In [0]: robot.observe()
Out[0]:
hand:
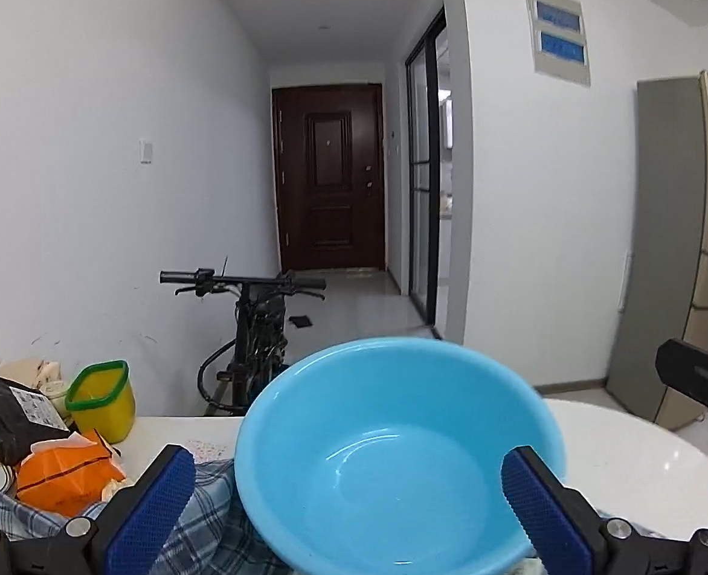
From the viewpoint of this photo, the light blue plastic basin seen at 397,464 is 40.7 centimeters away.
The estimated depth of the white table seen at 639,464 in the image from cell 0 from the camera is 38.3 centimeters.
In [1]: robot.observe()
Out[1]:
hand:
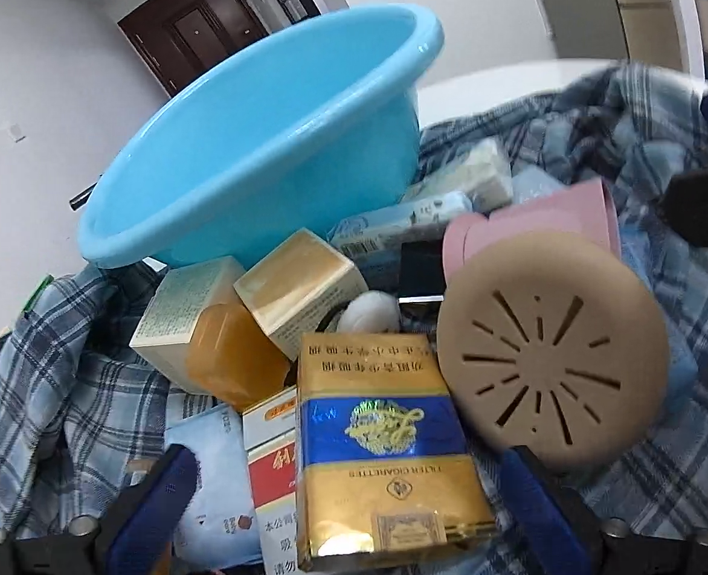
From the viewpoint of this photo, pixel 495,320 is 10.9 centimeters away.
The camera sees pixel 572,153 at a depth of 18.5 centimeters.
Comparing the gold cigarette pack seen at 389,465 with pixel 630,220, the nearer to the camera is the gold cigarette pack seen at 389,465.
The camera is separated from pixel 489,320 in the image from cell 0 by 167.8 centimeters.
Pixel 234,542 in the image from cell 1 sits 11.5 centimeters from the camera.
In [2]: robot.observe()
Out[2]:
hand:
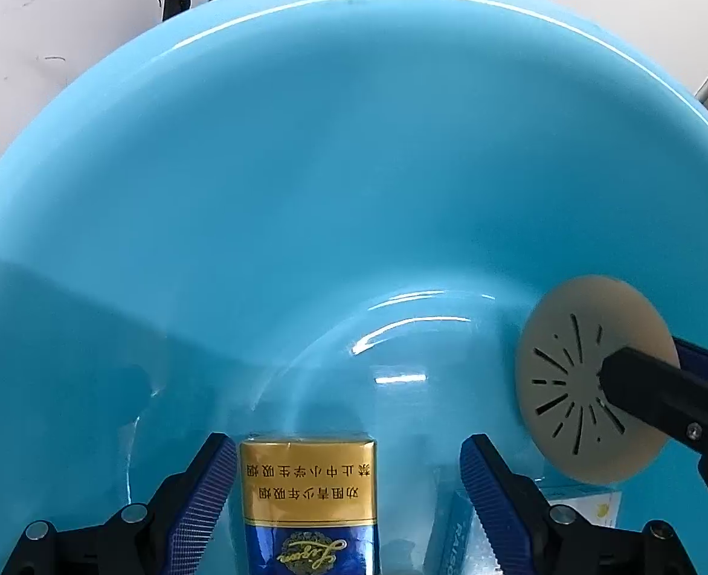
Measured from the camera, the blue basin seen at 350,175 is 9.3 centimeters away.
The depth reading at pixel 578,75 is 7.3 centimeters.
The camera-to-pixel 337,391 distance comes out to 14.6 centimeters.
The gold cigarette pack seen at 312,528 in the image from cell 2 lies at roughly 11.4 centimeters from the camera.
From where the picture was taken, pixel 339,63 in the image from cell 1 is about 31.7 centimeters away.
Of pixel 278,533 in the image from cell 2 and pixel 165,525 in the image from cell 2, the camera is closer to pixel 165,525 in the image from cell 2.
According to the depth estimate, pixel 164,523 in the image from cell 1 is 7.5 centimeters from the camera.
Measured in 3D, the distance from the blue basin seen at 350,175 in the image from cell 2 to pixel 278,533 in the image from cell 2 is 12.2 centimeters.
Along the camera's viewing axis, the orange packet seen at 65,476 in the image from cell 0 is 29.2 centimeters out.
